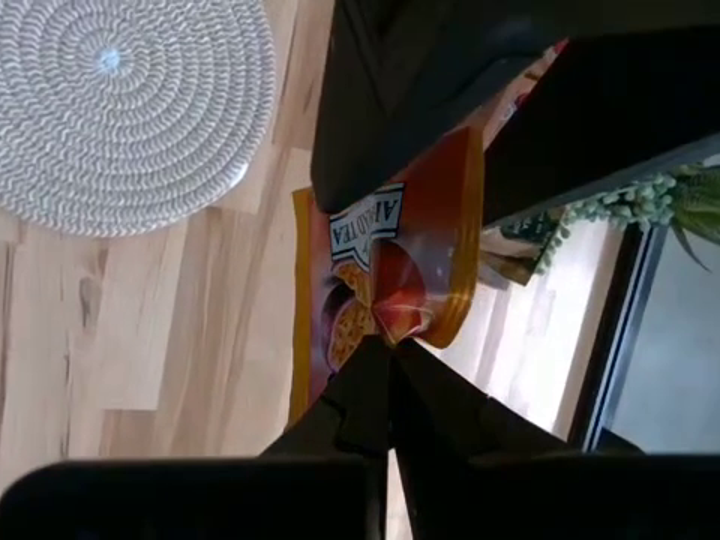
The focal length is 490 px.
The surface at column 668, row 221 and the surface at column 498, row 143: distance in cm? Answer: 33.7 centimetres
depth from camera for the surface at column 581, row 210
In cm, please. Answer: 41.4 centimetres
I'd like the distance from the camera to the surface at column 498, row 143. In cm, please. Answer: 12.0 centimetres
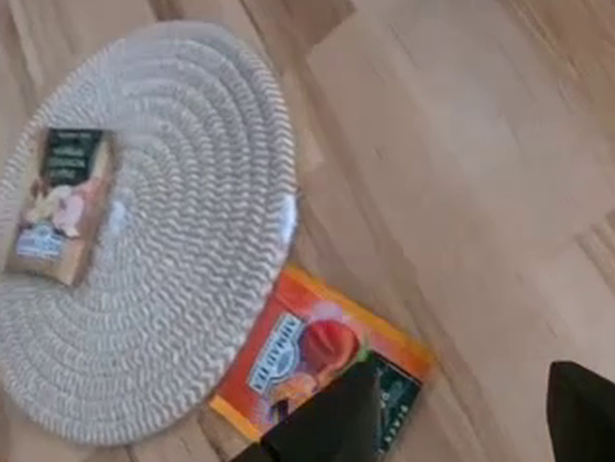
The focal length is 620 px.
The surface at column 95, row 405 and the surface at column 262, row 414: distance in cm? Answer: 8.9 centimetres
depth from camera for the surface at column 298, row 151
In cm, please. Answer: 26.3 centimetres
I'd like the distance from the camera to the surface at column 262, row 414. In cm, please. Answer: 23.5 centimetres
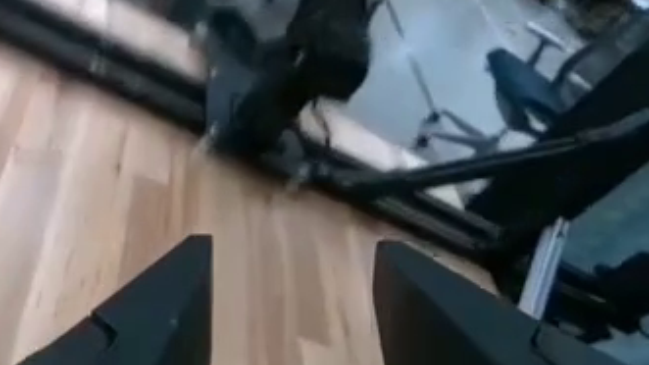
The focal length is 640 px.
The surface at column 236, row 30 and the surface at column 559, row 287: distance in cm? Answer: 54.3 centimetres
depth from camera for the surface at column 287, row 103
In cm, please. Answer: 61.9 centimetres
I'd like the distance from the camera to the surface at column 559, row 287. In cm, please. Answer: 88.9 centimetres
